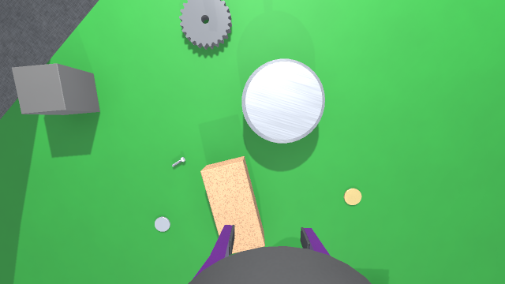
how to center the jaws on the point at <169, 161>? left or right, up or down, how much
[a] left: 114mm; up: 28mm
[b] left: 114mm; down: 28mm
[c] right: 114mm; up: 28mm
[d] right: 114mm; down: 28mm
-> a
How far does the bolt at <178, 162> sit to either side of the jaws?
[a] left: 101mm
[b] right: 101mm
-> a
how much do i slide the jaws over and up or down so they're lined up on the point at <360, 250>
[a] right: 125mm; down: 88mm
[b] left: 125mm; up: 88mm
[c] left: 125mm; down: 88mm
[d] right: 125mm; up: 88mm
-> a
Up or down, going by the wrist camera, to point the end effector at the block at <55, 90>?
[a] down
[b] up
-> b
For the gripper to line up with the gear at <210, 29>, what vertical move in the tool frame is needed?
[a] up: 175mm
[b] down: 175mm
-> a
